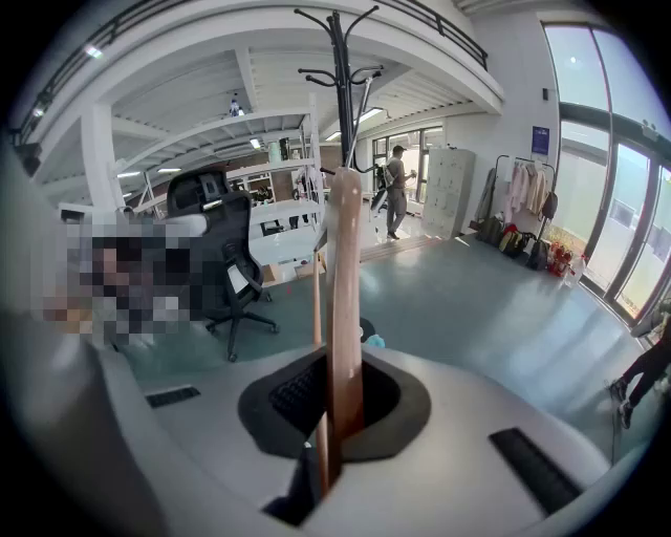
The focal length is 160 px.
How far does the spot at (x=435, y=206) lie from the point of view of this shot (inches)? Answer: Its depth is about 123.5 inches.
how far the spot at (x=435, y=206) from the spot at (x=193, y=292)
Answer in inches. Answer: Best guess: 163.8 inches.
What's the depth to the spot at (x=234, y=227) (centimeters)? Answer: Roughly 80.6 centimeters from the viewpoint.
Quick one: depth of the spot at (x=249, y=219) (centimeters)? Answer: Depth: 86.7 centimeters.
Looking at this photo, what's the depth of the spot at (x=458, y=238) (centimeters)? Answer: Estimated at 252.0 centimeters.
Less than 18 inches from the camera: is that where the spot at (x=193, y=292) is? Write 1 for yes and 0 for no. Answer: 0
